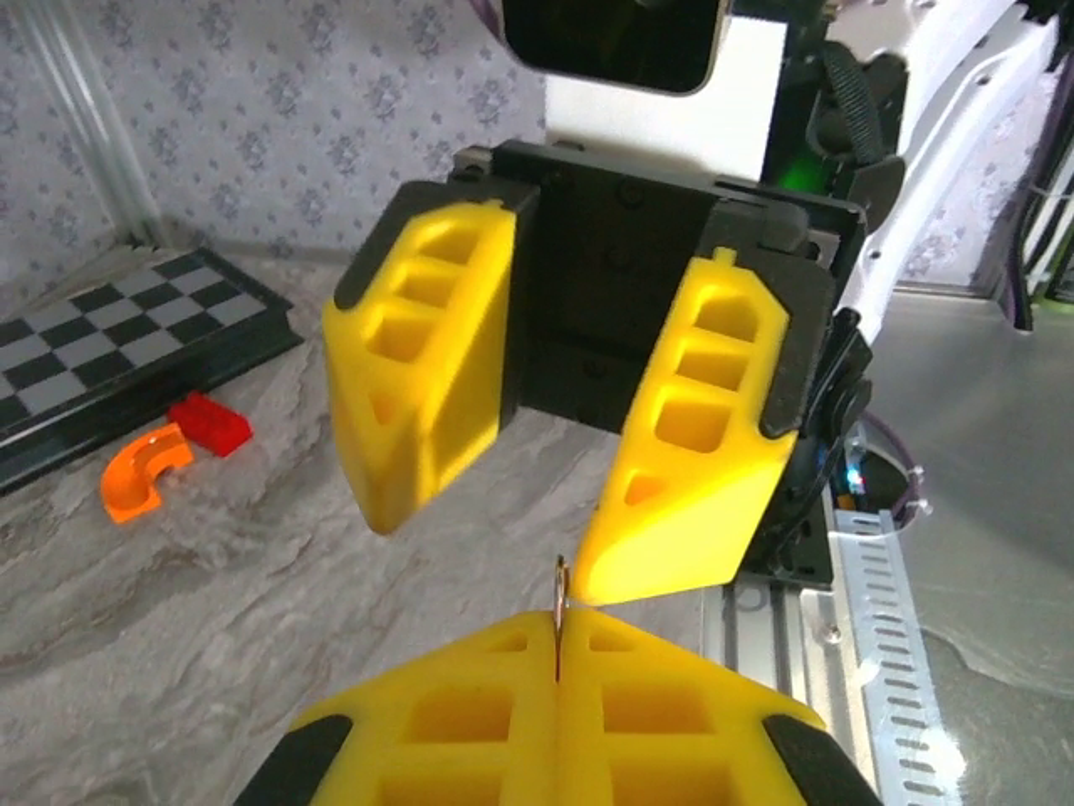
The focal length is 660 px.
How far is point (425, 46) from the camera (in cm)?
65.3
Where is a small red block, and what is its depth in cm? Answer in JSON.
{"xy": [207, 423], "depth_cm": 51.8}
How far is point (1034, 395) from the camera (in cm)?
56.0
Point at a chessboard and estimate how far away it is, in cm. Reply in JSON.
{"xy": [94, 365], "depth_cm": 54.2}
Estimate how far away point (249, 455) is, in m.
0.518
